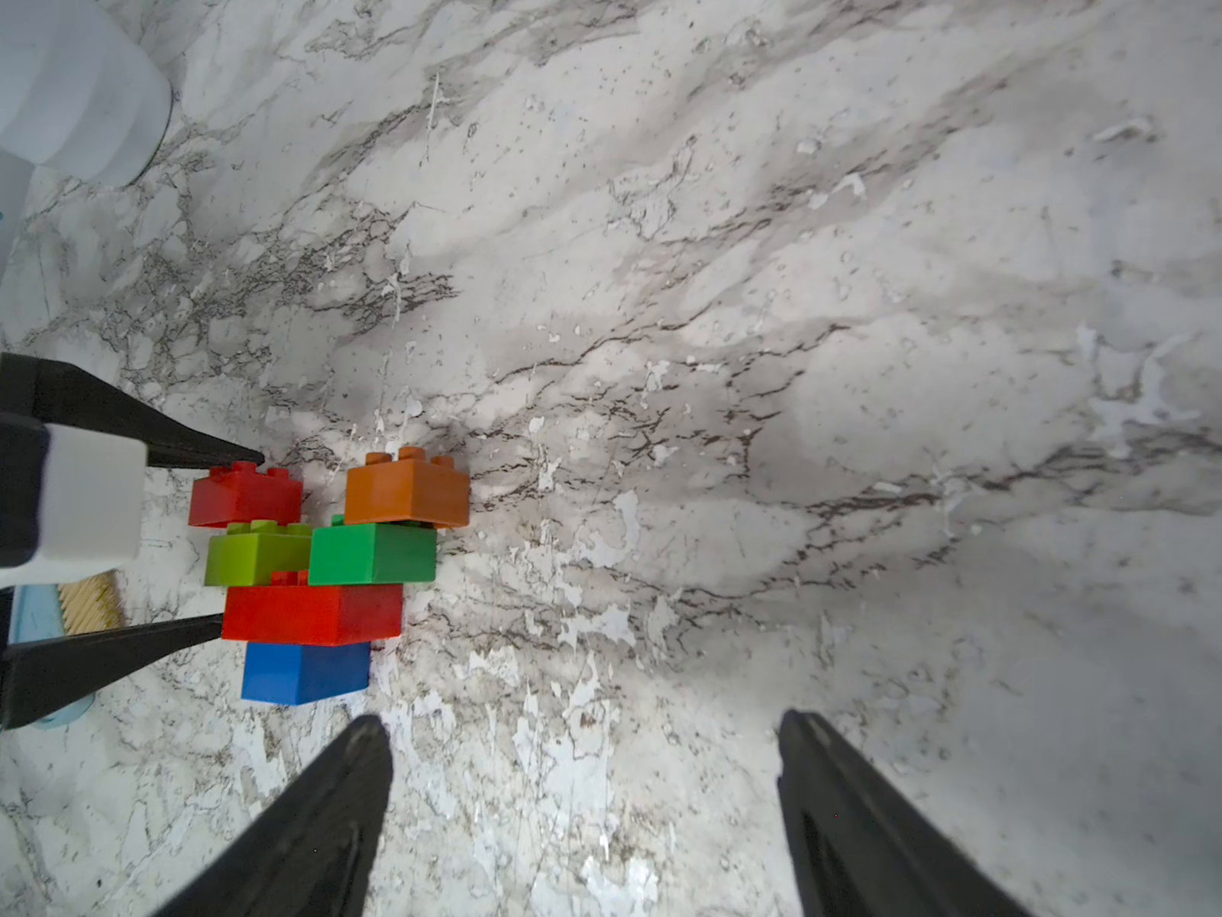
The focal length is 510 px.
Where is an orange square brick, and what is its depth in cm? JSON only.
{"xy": [412, 488], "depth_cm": 17.2}
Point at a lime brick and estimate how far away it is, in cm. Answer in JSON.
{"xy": [260, 549], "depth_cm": 19.8}
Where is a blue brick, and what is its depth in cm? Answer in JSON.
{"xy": [290, 673], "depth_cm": 18.4}
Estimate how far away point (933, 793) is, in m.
0.125
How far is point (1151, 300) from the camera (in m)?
0.123
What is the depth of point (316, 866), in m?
0.078
